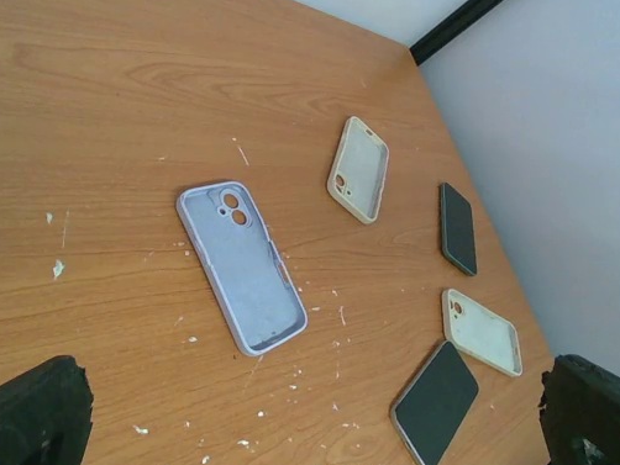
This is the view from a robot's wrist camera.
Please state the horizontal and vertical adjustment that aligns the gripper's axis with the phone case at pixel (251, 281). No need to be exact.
left: 5 centimeters; down: 16 centimeters
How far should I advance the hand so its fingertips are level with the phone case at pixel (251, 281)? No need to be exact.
approx. 29 centimeters
